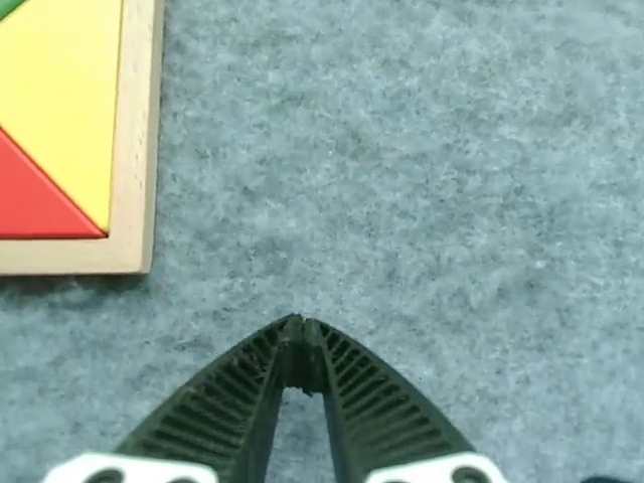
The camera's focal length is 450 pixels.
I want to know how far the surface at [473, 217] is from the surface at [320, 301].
about 0.05 m
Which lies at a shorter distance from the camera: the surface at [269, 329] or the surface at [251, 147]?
the surface at [269, 329]
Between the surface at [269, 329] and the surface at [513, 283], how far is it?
about 0.08 m
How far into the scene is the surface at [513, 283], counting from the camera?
about 0.14 m
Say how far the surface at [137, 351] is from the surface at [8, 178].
about 0.06 m
